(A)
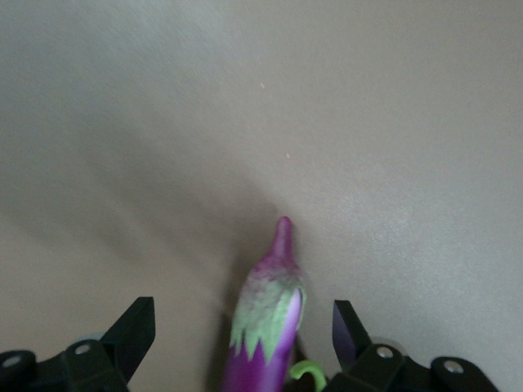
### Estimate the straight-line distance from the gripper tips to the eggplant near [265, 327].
approx. 0.5 inches

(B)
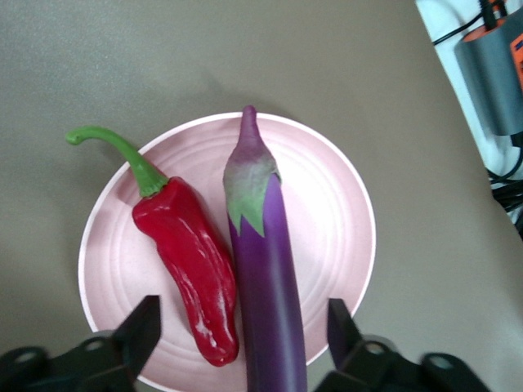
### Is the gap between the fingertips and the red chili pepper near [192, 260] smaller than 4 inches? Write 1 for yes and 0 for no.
1

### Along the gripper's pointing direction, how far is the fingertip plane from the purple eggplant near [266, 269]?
approx. 0.9 inches

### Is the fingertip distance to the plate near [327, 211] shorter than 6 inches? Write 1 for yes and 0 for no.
1

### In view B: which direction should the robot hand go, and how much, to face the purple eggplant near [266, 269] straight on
0.5 inches to the right and 0.8 inches up

